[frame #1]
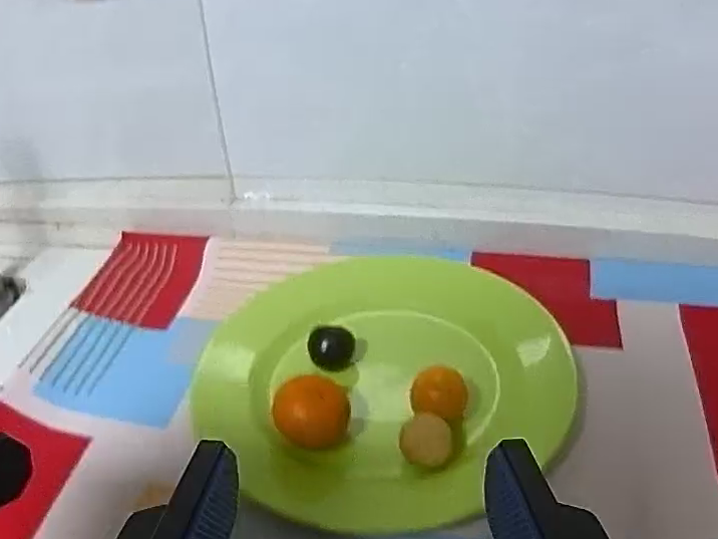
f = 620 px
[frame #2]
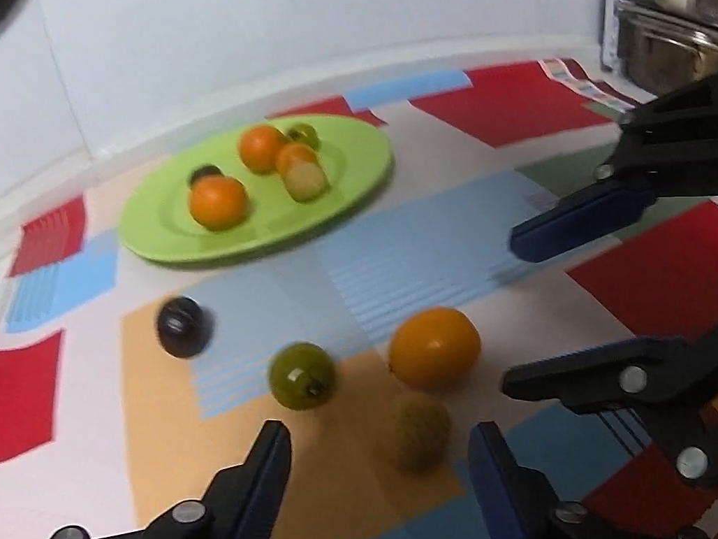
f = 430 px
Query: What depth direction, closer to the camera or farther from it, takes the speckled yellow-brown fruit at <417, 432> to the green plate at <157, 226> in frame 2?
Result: farther
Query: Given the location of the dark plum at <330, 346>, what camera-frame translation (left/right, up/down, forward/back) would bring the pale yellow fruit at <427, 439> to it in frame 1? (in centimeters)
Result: left by 5.0; up by 3.9; forward by 6.4
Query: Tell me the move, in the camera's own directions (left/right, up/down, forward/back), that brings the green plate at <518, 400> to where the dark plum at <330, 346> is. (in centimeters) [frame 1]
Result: left by 10.3; up by 2.8; forward by 3.1
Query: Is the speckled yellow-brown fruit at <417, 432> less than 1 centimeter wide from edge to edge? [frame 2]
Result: No.
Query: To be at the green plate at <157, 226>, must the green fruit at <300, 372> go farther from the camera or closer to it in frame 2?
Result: farther
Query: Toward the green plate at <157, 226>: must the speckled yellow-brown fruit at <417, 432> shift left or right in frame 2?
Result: left
